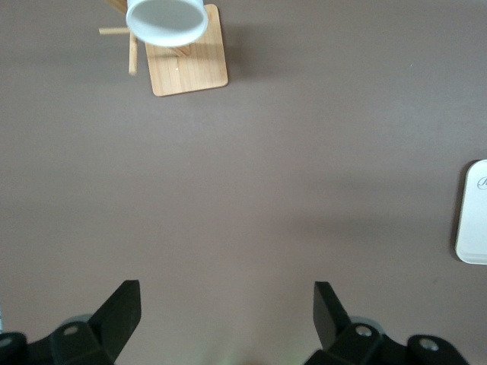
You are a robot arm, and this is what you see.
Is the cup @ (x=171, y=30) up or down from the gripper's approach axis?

up

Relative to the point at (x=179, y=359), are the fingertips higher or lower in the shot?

higher

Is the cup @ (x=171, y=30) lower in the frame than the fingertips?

no

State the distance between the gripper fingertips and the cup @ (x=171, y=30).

~0.325 m

